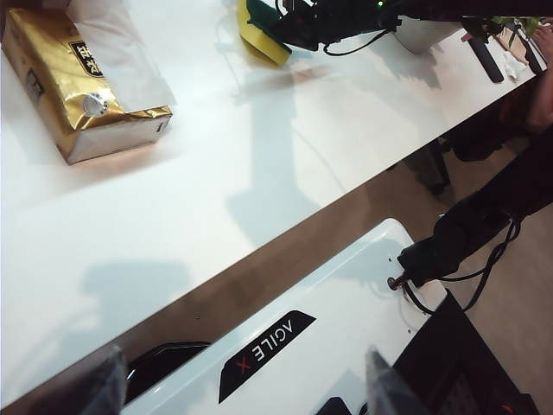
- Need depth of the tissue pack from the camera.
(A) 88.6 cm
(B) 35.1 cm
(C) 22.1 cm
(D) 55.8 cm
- (B)
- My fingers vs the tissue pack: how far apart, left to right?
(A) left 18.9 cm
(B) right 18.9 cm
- (A)
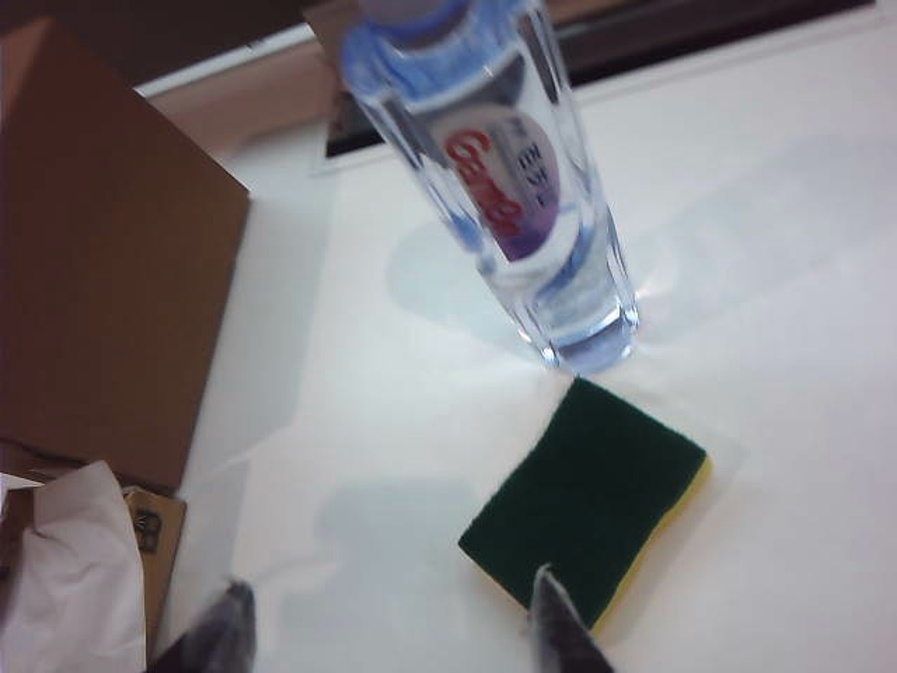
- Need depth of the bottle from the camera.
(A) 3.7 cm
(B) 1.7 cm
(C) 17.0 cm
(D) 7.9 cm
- (C)
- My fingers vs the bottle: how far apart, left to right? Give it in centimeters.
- right 0.7 cm
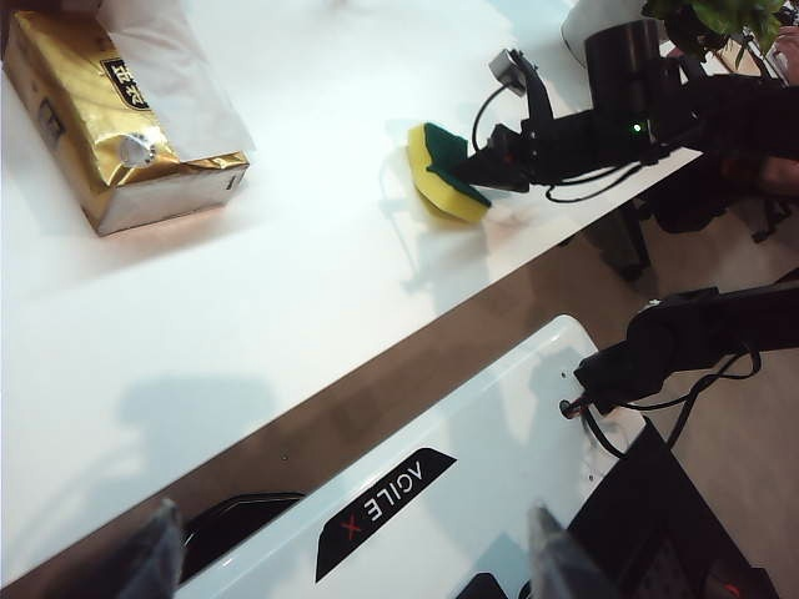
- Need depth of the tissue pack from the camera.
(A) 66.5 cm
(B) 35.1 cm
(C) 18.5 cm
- (B)
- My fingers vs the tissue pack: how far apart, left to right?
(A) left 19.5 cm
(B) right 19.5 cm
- (A)
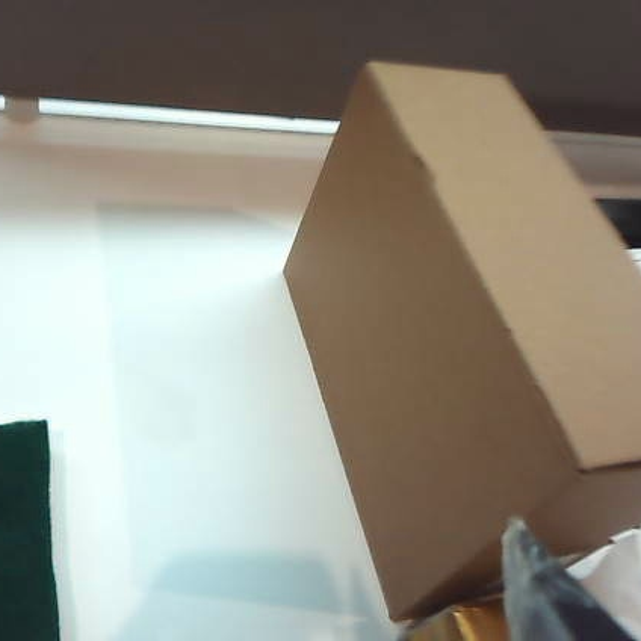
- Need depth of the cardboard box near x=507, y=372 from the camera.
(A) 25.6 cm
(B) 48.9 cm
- (A)
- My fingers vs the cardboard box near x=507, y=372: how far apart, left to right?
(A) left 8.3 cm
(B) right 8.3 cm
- (B)
